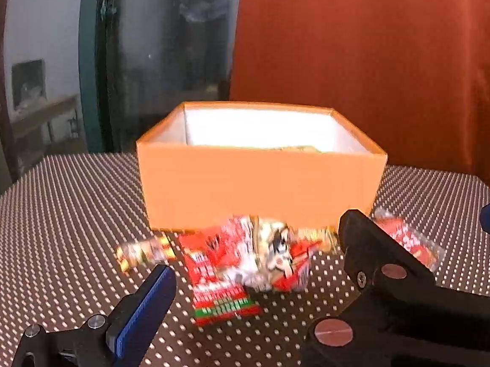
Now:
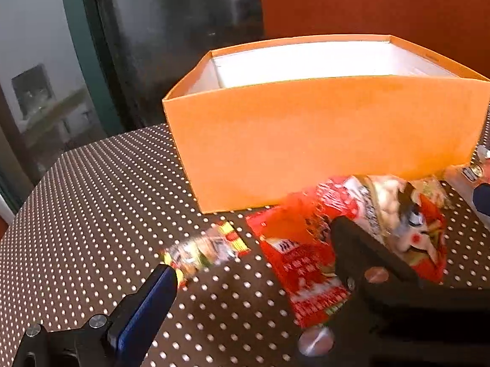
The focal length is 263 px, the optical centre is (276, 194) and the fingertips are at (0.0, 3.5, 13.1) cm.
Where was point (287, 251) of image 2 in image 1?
[199, 260]
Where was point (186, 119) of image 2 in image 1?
[151, 161]
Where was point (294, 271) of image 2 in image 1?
[199, 273]
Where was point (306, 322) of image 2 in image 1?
[199, 306]
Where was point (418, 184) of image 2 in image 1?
[311, 230]
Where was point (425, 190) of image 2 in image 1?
[315, 235]
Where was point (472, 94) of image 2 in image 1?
[366, 165]
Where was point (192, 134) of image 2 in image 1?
[152, 172]
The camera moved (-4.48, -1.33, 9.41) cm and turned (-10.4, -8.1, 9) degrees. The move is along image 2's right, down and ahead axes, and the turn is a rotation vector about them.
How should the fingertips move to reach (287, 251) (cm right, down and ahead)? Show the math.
In image 1: (199, 260)
Lens distortion: too large to triangulate
Depth by eye ~ 19.4 cm
Right of the camera = (x - centre x) * depth / focal length = (287 - 276) * 19.4 / 263 = 0.8 cm
Down from the camera = (y - centre y) * depth / focal length = (251 - 194) * 19.4 / 263 = 4.2 cm
From the fingertips = (right, down, depth) - fingertips = (0.8, 4.2, 19.4) - (0.0, 3.5, 13.1) = (0.8, 0.7, 6.3) cm
Would closing now pinch that exact spot? no
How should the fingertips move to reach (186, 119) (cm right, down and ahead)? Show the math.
In image 1: (151, 161)
Lens distortion: too large to triangulate
Depth by eye ~ 19.0 cm
Right of the camera ~ -6.9 cm
Down from the camera ~ -5.9 cm
From the fingertips = (right, down, depth) - fingertips = (-6.9, -5.9, 19.0) - (0.0, 3.5, 13.1) = (-6.9, -9.4, 5.9) cm
Would closing now pinch that exact spot? no
